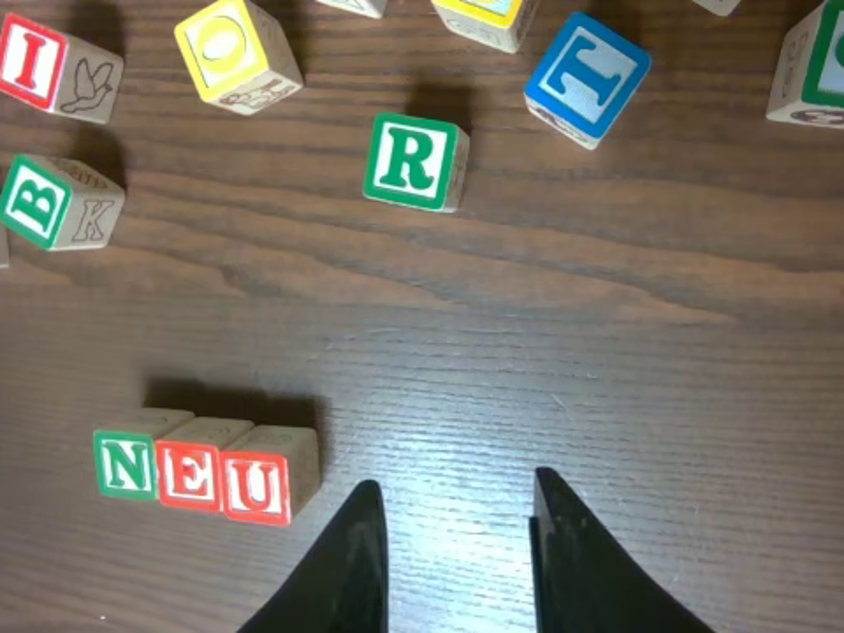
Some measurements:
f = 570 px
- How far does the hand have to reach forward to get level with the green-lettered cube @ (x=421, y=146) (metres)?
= 0.129
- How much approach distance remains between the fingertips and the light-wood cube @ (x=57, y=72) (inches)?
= 6.5
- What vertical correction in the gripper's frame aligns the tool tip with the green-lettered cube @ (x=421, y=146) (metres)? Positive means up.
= 0.042
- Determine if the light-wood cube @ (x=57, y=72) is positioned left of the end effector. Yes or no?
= Yes.
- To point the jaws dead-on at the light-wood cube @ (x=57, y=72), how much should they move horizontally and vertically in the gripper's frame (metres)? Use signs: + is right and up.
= [-0.150, 0.065]
